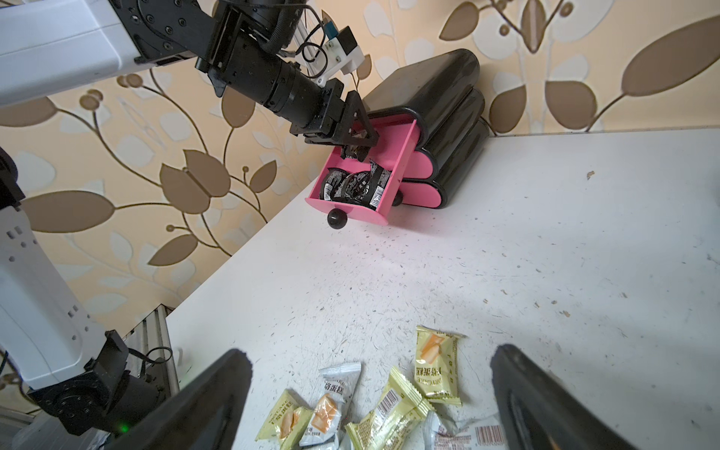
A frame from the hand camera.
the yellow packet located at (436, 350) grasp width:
0.043 m
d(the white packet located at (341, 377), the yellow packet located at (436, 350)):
0.125 m
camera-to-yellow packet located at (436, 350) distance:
0.272 m
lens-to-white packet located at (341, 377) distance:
0.314 m
